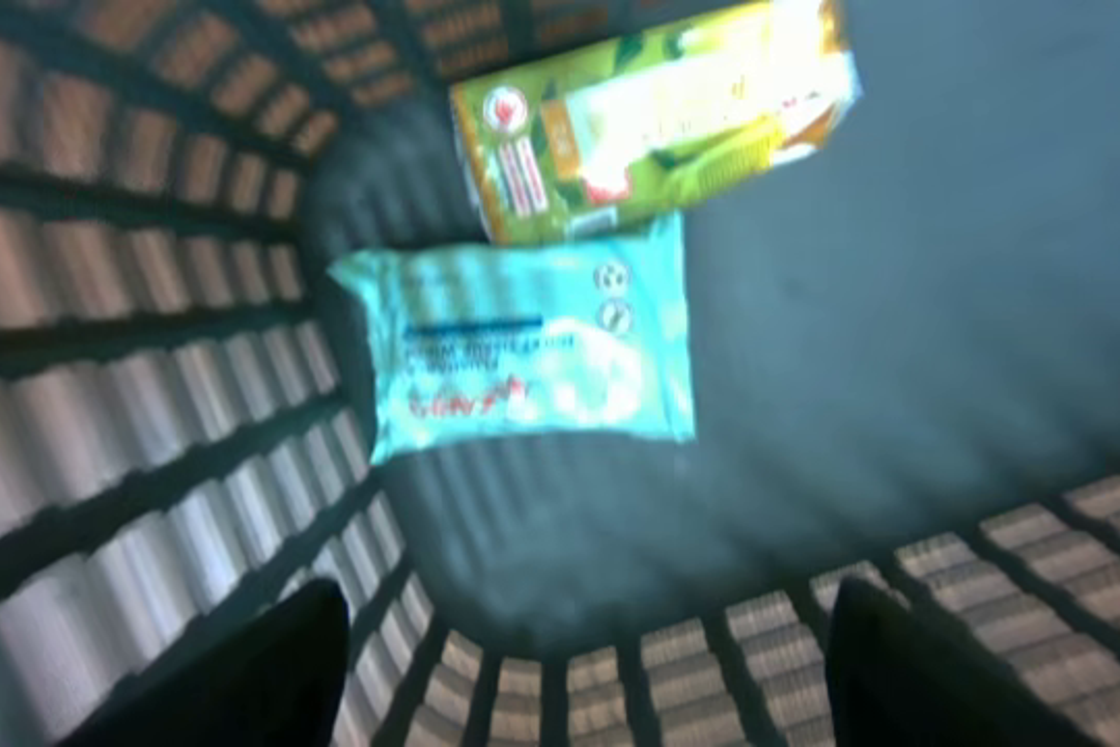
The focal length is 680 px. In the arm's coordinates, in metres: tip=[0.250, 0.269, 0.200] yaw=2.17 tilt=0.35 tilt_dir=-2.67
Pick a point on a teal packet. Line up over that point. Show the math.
Teal packet: at (529, 339)
Spot straight below the gripper: (554, 421)
Offset right in the image ~ -0.009 m
Offset up in the image ~ 0.031 m
Image right, in the arm's axes = (cos(yaw), sin(yaw)) = (cos(2.17), sin(2.17)) = (-0.564, 0.826)
Image up, in the arm's axes = (-sin(yaw), cos(yaw)) = (-0.826, -0.564)
Move = offset right * image right + offset up * image up = -0.009 * (-0.564, 0.826) + 0.031 * (-0.826, -0.564) = (-0.021, -0.025) m
New position = tip + move = (0.250, 0.269) + (-0.021, -0.025) = (0.229, 0.244) m
Length of the move = sqrt((-0.021)**2 + (-0.025)**2) = 0.033 m
Lined up already (within 0.02 m)? 0.033 >= 0.02, so no
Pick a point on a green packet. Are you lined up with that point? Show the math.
Green packet: at (612, 131)
Spot straight below the gripper: (554, 421)
Offset right in the image ~ 0.018 m
Offset up in the image ~ 0.101 m
Image right, in the arm's axes = (cos(yaw), sin(yaw)) = (cos(2.17), sin(2.17)) = (-0.564, 0.826)
Image up, in the arm's axes = (-sin(yaw), cos(yaw)) = (-0.826, -0.564)
Move = offset right * image right + offset up * image up = 0.018 * (-0.564, 0.826) + 0.101 * (-0.826, -0.564) = (-0.094, -0.042) m
New position = tip + move = (0.250, 0.269) + (-0.094, -0.042) = (0.156, 0.227) m
Length of the move = sqrt((-0.094)**2 + (-0.042)**2) = 0.103 m
Lined up (within 0.02 m)? 0.103 >= 0.02, so no
